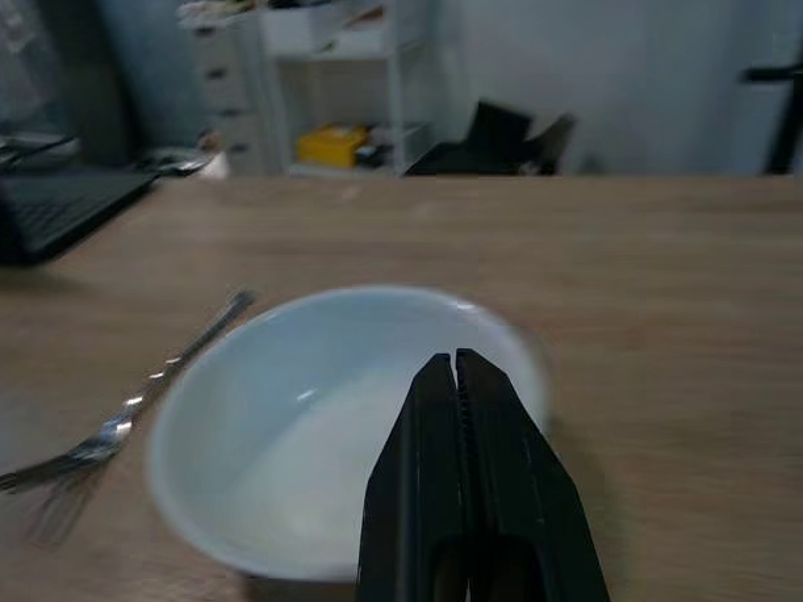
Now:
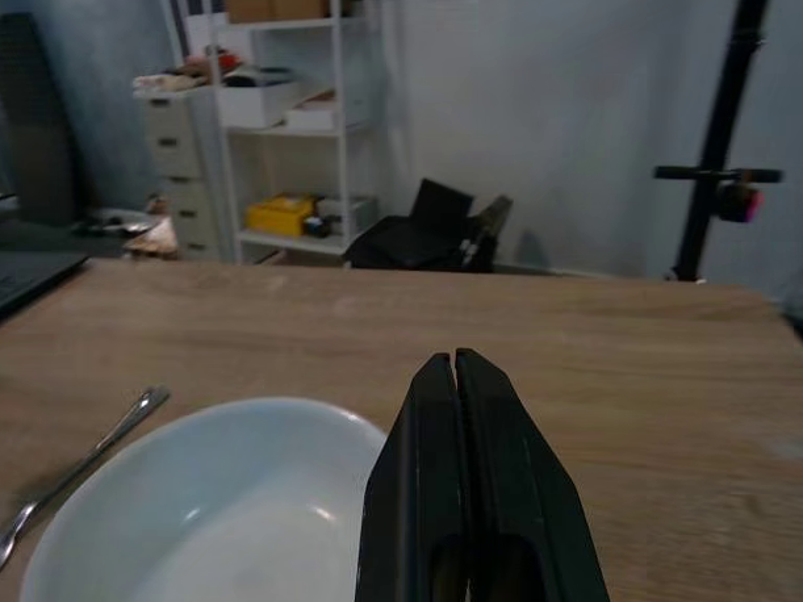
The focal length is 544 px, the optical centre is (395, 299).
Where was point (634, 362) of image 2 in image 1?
[751, 254]
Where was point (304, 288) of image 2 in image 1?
[378, 195]
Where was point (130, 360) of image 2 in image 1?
[213, 267]
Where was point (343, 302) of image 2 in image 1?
[421, 207]
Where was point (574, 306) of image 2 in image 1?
[676, 202]
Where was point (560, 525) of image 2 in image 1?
on the gripper
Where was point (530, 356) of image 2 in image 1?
[632, 252]
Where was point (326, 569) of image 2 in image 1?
hidden
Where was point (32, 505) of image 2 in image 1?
[140, 393]
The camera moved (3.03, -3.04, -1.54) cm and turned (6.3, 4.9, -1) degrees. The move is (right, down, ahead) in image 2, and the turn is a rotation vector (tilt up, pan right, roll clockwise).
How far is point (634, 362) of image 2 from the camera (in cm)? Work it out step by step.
Match in image 1: (751, 254)
Lens distortion: small
Corrected for the turn = (751, 254) rotated by (-6.3, -4.9, 1) degrees = (687, 320)
Shift in x = 687 - 634 = 53 px
Pixels from centre = 687 - 395 = 292 px
Depth = (focal length * move right - pixels from centre * move ahead) / shift = (544 * 3.03 - 292 * (-1.54)) / 53 = (1648.32 - (-449.68)) / 53 = 2098 / 53 = 39.6 cm
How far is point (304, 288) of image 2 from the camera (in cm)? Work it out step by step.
Match in image 1: (378, 195)
Lens distortion: small
Corrected for the turn = (378, 195) rotated by (-6.3, -4.9, 1) degrees = (333, 255)
Shift in y = 255 - 288 = -33 px
Pixels from centre = 255 - 299 = -44 px
Depth = (focal length * move down - pixels from centre * move ahead) / shift = (544 * (-3.04) - (-44) * (-1.54)) / (-33) = (-1653.76 - 67.76) / (-33) = -1721.52 / (-33) = 52.2 cm
